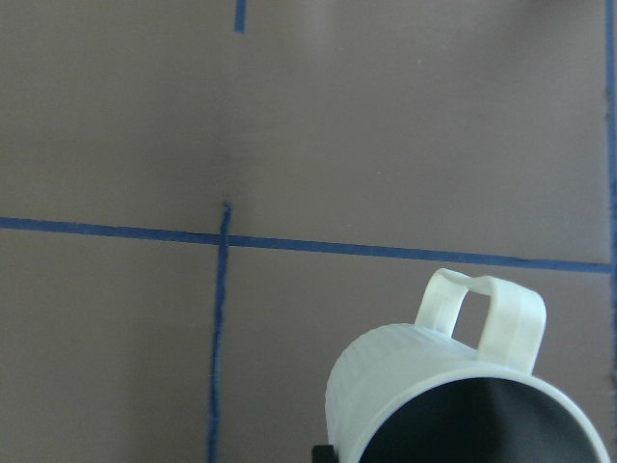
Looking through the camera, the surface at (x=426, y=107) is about 0.455 meters away.
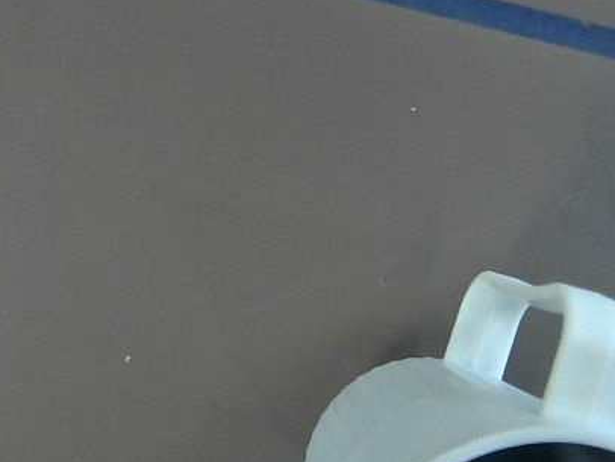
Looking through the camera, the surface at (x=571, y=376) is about 0.164 meters away.
